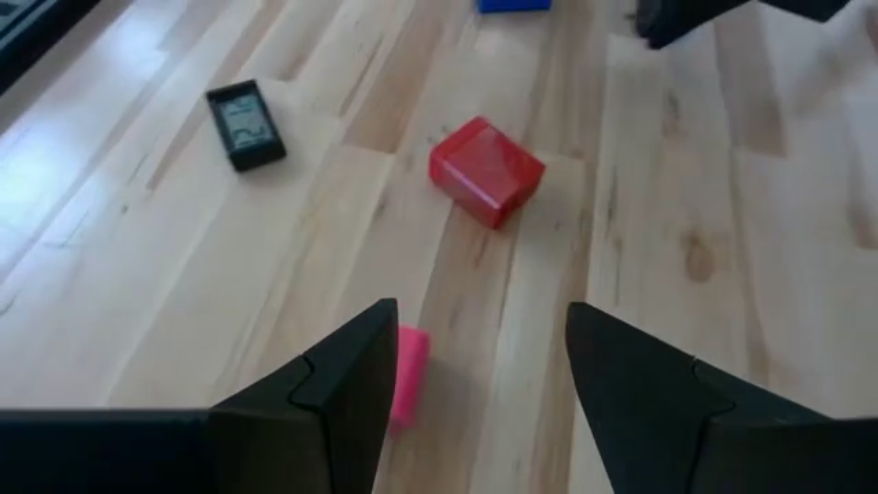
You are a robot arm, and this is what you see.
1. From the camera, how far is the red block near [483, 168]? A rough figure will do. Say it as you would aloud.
twenty-six centimetres
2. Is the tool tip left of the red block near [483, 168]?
yes
